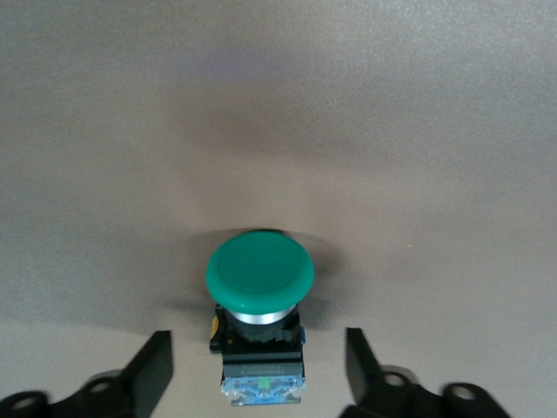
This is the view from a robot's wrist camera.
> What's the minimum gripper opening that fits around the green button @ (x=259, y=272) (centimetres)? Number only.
3.8
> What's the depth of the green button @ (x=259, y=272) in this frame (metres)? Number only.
0.120
